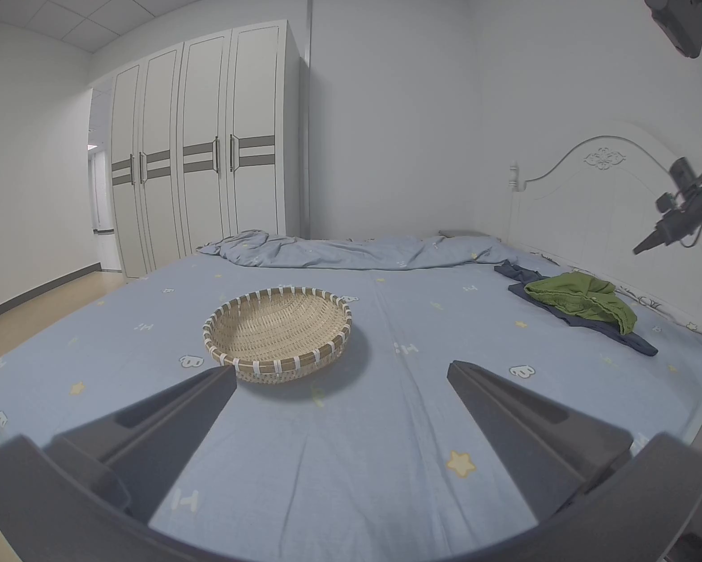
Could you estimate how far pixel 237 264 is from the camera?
36.75 inches

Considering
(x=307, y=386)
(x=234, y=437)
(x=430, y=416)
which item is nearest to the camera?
(x=234, y=437)

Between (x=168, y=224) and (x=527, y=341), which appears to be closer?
(x=527, y=341)

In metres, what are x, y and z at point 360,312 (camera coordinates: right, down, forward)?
(0.023, 0.079, 0.588)

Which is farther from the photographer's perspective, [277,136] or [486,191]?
[486,191]

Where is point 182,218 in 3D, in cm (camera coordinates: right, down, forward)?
(-117.5, -41.0, 134.2)

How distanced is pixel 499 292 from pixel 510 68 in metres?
1.679

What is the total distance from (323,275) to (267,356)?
462 millimetres

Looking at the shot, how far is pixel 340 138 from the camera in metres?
1.651

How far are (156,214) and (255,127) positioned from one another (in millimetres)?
977

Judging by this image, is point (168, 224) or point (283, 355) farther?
point (168, 224)

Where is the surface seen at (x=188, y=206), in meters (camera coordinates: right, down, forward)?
(-1.112, -0.489, 1.314)

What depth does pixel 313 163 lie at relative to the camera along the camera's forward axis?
1712 mm

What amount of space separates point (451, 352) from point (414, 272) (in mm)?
491

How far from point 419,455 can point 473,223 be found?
6.890ft

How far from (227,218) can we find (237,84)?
88.7 centimetres

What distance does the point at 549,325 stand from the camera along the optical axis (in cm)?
49.4

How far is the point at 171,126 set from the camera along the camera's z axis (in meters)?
1.099

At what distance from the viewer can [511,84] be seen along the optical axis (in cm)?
108.9

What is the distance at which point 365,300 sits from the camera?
2.140 feet

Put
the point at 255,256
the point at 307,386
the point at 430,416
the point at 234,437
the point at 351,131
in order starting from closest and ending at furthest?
the point at 234,437
the point at 430,416
the point at 307,386
the point at 255,256
the point at 351,131

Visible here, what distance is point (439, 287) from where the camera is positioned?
746 mm

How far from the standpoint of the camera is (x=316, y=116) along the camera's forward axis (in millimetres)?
1578
